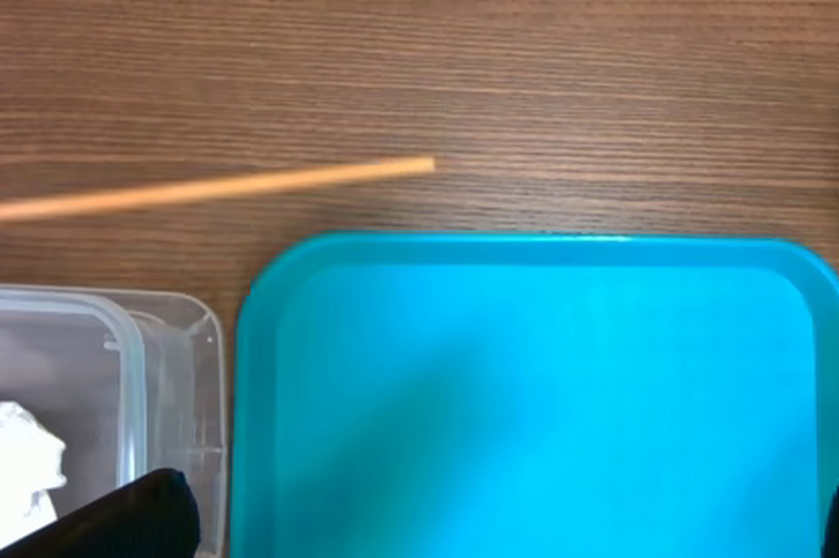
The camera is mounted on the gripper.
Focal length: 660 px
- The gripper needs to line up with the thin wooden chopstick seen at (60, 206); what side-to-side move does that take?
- left: 0.205 m
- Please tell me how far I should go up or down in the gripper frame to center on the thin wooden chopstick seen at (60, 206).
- down: 0.032 m
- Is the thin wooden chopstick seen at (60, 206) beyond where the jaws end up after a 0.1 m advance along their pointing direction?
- yes
